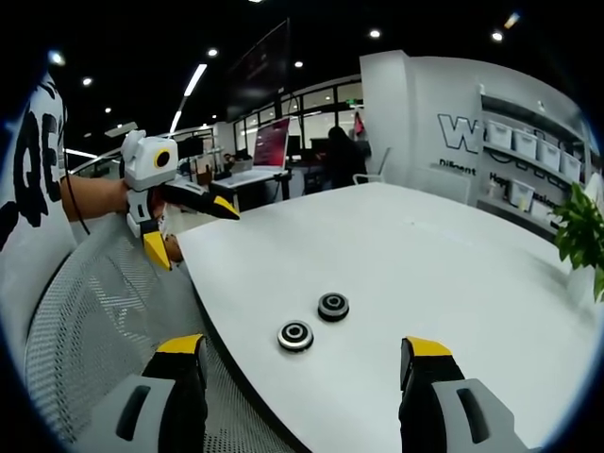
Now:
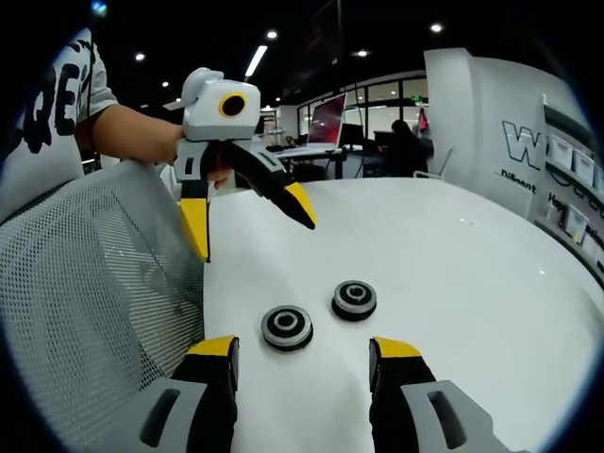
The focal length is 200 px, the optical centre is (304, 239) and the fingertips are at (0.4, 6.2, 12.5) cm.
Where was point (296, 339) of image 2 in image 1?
[304, 342]
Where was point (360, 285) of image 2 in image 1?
[336, 295]
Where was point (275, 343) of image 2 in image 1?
[289, 347]
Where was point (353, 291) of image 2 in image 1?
[331, 300]
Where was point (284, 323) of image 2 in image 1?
[294, 333]
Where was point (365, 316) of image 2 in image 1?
[343, 316]
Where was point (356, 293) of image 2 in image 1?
[334, 301]
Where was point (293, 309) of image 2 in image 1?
[296, 322]
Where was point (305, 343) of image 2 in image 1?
[310, 344]
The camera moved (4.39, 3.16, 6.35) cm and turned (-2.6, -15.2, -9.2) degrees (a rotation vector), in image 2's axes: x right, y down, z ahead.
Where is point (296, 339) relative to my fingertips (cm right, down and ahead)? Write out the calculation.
Match in image 1: (304, 342)
Lens distortion: small
With the camera's turn undone = (304, 342) rotated by (2.6, 15.2, 9.2) degrees = (341, 336)
Shift in x = 341 - 296 = 45 px
Pixels from centre = 341 - 304 = 37 px
Depth = (focal length · move right - pixels from centre · move ahead) / shift = (200 · 4.39 - 37 · 6.35) / 45 = (878 - 234.95) / 45 = 643.05 / 45 = 14.3 cm
Right of the camera ≈ -0.6 cm
Down from the camera ≈ 7.9 cm
From the fingertips = (right, down, depth) - fingertips = (-0.6, 7.9, 14.3) - (0.4, 6.2, 12.5) = (-1.0, 1.7, 1.8) cm
Between the fingers? no
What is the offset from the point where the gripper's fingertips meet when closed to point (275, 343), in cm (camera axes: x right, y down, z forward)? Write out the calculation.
Match in image 1: (289, 347)
Lens distortion: significant, but it mostly cancels in the depth
With the camera's turn undone = (289, 347) rotated by (2.6, 15.2, 9.2) degrees = (326, 337)
Shift in x = 326 - 275 = 51 px
Pixels from centre = 326 - 304 = 22 px
Depth = (focal length · move right - pixels from centre · move ahead) / shift = (200 · 4.39 - 22 · 6.35) / 51 = (878 - 139.7) / 51 = 738.3 / 51 = 14.5 cm
Right of the camera ≈ -2.4 cm
Down from the camera ≈ 8.5 cm
From the fingertips = (right, down, depth) - fingertips = (-2.4, 8.5, 14.5) - (0.4, 6.2, 12.5) = (-2.8, 2.3, 2.0) cm
Between the fingers? no
